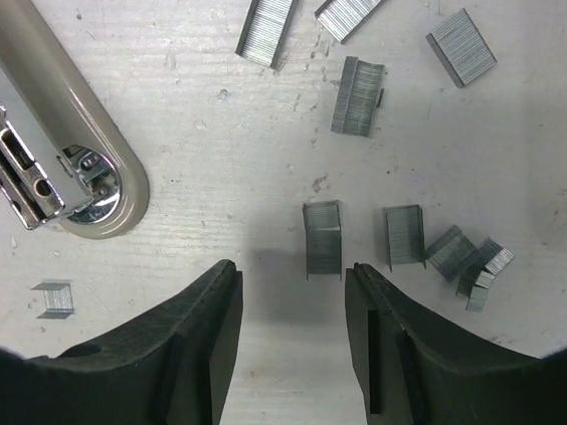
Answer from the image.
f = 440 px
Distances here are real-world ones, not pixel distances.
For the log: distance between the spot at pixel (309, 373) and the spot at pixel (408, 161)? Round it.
Straight line: 9 cm.
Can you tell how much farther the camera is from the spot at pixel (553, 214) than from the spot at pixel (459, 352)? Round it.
Around 8 cm deeper.
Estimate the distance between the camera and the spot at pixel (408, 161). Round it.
It's roughly 15 cm from the lens.
